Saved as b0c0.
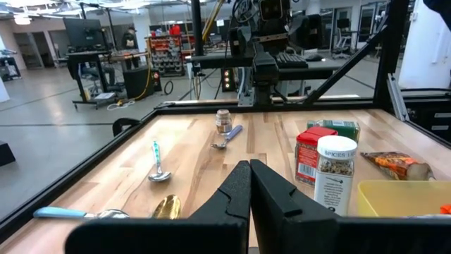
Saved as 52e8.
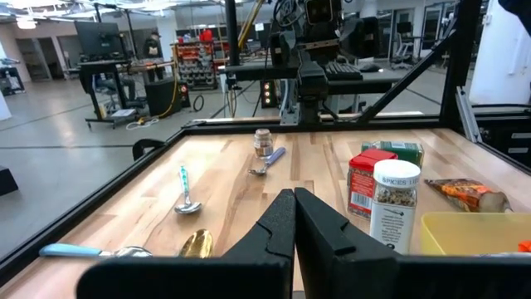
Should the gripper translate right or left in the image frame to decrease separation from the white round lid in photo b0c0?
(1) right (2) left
1
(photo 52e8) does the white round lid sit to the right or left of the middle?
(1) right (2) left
1
